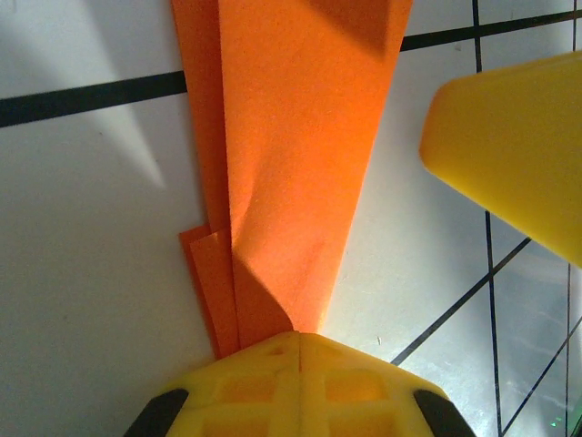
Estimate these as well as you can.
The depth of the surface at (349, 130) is 9.5 cm.
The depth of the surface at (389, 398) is 6.2 cm.
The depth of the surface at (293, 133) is 8.4 cm.
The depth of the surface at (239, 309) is 8.2 cm.
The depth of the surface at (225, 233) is 7.8 cm.
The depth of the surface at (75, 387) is 6.5 cm.
